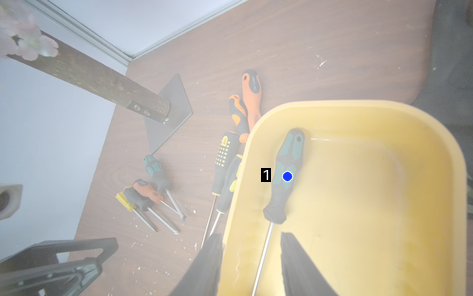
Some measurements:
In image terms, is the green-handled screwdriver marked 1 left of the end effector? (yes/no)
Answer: no
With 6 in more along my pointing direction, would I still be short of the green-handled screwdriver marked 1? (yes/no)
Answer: no
